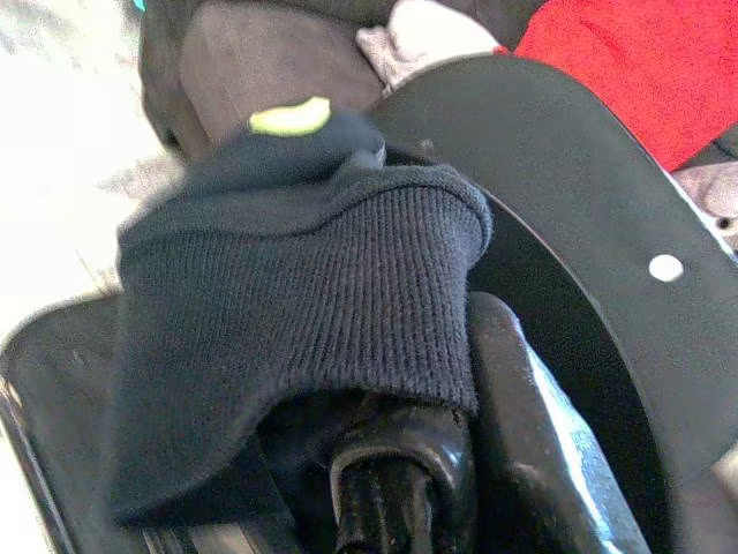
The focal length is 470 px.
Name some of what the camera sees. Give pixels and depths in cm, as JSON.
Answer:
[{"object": "dark knitted garment", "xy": [300, 313], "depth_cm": 7.2}]

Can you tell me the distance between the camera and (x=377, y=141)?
149 mm

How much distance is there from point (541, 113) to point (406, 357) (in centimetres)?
40.6

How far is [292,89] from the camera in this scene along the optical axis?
71.1 cm

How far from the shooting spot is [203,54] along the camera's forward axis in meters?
0.754

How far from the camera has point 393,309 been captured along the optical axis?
0.065 meters

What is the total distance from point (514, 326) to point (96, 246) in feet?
3.166

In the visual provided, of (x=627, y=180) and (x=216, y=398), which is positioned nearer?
(x=216, y=398)

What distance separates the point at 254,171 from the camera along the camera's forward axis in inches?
4.71

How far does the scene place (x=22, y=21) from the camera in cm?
103.3

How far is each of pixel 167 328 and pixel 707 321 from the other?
41.4cm

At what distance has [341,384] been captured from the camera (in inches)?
2.39

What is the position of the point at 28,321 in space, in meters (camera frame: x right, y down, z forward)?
(-0.291, 0.041, 0.392)

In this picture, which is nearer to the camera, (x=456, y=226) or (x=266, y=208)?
(x=456, y=226)

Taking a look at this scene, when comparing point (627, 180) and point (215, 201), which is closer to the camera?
point (215, 201)

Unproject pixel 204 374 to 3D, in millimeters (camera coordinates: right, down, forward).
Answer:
(-29, 18, 80)

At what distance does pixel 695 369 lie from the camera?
1.204ft

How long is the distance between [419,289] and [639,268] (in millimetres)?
384
